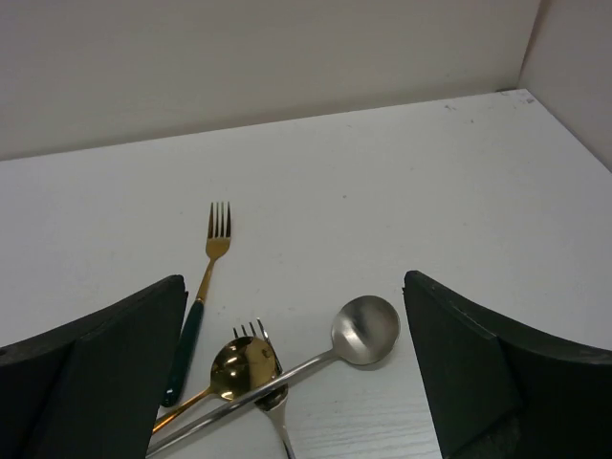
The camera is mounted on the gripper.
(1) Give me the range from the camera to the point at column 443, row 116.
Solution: 47.5 centimeters
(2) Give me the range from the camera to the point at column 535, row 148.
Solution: 40.9 centimeters
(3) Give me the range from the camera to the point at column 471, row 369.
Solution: 8.7 centimeters
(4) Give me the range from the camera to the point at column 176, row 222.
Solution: 39.5 centimeters
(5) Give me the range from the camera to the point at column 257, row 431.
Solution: 24.1 centimeters
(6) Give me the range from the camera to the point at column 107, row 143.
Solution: 52.9 centimeters
